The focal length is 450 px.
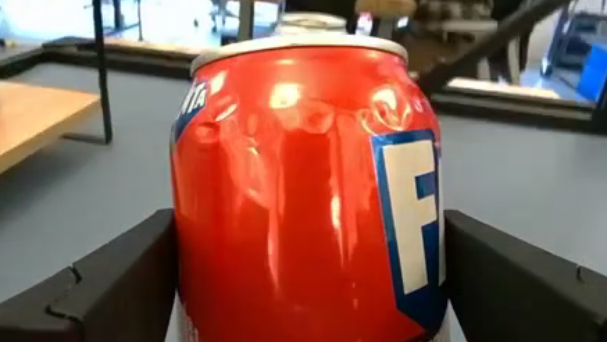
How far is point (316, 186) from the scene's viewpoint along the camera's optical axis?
0.080 metres

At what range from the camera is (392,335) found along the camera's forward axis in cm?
8.4

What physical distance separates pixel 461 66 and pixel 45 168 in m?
0.460

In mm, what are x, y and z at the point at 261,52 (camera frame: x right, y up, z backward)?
(-8, 24, -88)

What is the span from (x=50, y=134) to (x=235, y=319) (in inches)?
12.22

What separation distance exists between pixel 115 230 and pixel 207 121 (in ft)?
0.816

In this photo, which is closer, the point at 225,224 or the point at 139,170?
the point at 225,224

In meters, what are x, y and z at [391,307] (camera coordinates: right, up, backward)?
(0.016, -0.025, -0.083)

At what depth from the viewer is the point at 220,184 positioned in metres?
0.083

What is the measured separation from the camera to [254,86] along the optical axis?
85 mm

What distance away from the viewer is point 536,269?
7.7 centimetres

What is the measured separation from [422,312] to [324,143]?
0.037 metres

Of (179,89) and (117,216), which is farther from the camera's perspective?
(179,89)

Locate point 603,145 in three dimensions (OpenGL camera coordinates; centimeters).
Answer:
(31.7, 2.8, -49.8)

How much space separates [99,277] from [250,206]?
2.8 centimetres

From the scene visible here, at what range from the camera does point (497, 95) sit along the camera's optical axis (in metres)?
0.573

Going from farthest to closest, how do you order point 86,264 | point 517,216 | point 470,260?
1. point 517,216
2. point 470,260
3. point 86,264

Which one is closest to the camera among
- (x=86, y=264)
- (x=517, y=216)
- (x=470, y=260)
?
(x=86, y=264)

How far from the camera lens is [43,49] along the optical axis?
58.0 cm

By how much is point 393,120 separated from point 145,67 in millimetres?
620

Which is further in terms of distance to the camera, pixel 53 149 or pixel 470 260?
pixel 53 149

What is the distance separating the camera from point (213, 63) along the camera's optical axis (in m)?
0.092

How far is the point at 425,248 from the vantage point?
8.9 cm
